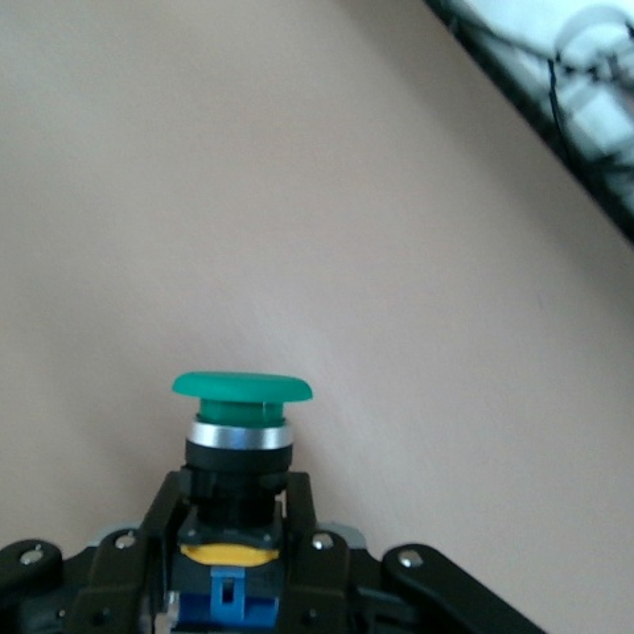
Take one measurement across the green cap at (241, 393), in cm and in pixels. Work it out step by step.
Real size ~ 1.3 cm
Edges: (240, 425), (243, 374)
Apparent size = sqrt((243 - 240)**2 + (425 - 374)**2) = 51 px
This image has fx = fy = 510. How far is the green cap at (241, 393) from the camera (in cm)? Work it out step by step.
Depth = focal length * real size / apparent size = 510 * 1.3 / 51 = 13.0 cm
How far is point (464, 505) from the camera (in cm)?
26.6
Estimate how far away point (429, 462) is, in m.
0.27
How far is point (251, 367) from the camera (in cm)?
27.6
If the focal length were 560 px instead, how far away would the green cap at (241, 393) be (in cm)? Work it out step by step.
Depth = focal length * real size / apparent size = 560 * 1.3 / 51 = 14.3 cm
